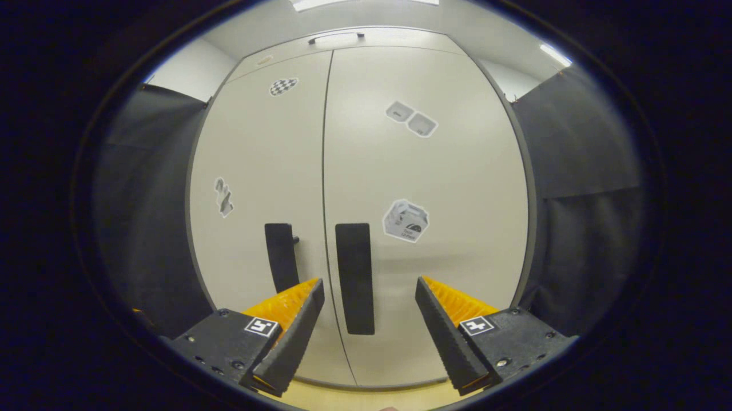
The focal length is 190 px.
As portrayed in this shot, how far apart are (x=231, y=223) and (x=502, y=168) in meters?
0.36

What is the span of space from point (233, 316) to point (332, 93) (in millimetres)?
271

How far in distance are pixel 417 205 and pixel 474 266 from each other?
0.11 metres

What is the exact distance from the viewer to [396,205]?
186 mm

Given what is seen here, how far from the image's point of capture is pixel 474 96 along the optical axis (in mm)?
178

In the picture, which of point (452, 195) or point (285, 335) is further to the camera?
point (452, 195)

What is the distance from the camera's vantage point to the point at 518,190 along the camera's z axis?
0.17 metres

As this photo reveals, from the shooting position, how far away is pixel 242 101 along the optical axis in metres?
0.20

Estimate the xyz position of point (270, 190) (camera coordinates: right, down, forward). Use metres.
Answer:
(-0.114, -0.026, 0.192)

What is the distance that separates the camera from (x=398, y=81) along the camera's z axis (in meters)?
0.18

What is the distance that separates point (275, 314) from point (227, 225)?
0.604ft

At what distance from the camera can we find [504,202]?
0.18 metres

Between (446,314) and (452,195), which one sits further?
(452,195)

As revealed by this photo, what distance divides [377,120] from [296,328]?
227 mm

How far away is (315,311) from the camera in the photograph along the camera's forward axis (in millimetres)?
114

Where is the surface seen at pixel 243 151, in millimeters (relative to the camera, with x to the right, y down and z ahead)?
(-168, -90, 195)

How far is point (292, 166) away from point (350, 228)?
0.351 ft

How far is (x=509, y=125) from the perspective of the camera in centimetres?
17.3

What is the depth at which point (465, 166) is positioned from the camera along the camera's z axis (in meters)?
0.18

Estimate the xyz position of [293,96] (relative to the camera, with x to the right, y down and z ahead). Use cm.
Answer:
(-10.3, -18.0, 19.3)
